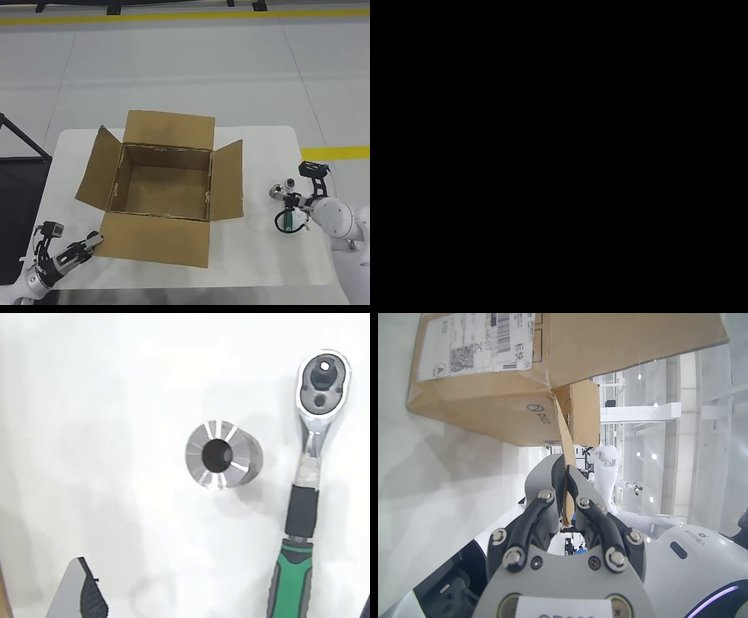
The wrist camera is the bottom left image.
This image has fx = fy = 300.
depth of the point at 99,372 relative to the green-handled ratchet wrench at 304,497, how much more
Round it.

The point at 99,372 is farther by 8 cm.

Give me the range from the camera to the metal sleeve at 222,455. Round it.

I'd estimate 19 cm.

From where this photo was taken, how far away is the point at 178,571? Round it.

Depth: 25 cm.

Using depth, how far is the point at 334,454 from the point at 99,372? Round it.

About 19 cm.

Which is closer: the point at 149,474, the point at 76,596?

Going with the point at 76,596.

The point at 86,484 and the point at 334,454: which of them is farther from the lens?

It's the point at 86,484.

